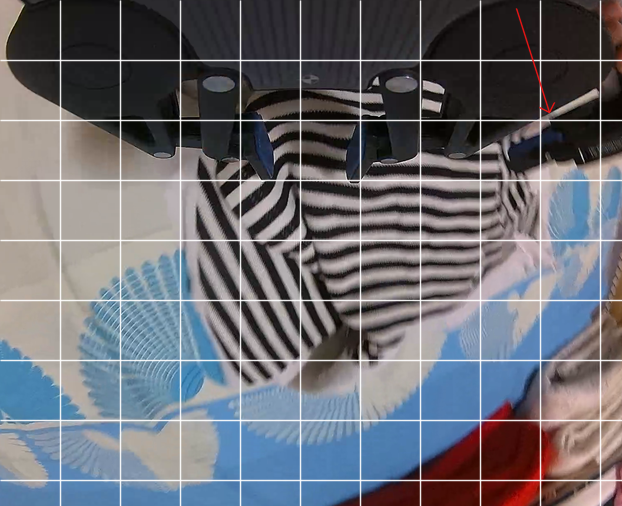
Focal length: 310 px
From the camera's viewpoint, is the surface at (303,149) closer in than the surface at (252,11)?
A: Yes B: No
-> B: No
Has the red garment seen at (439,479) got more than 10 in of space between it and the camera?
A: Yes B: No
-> A: Yes
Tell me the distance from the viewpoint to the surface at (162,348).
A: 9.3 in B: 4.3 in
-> A: 9.3 in
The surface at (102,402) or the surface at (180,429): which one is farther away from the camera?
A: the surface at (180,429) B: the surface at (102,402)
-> A: the surface at (180,429)
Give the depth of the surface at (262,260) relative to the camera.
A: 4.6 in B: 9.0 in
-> B: 9.0 in
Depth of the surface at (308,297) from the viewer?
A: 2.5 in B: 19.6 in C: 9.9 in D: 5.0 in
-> C: 9.9 in
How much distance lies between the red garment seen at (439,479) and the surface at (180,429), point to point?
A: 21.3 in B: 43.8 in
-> A: 21.3 in
